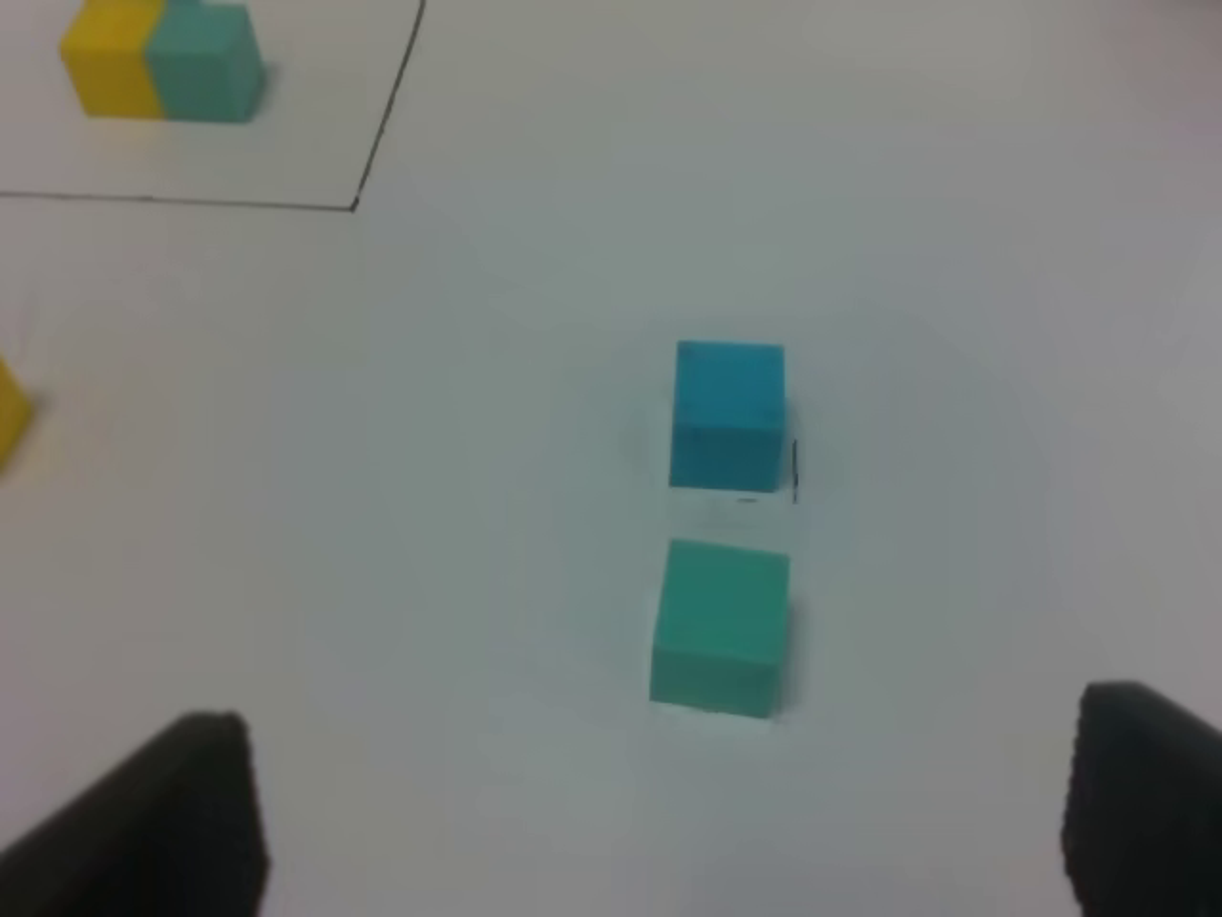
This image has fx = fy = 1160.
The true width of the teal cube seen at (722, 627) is 4.1 cm.
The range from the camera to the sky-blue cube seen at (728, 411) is 41.8 cm.
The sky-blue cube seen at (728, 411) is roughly 4.0 cm across.
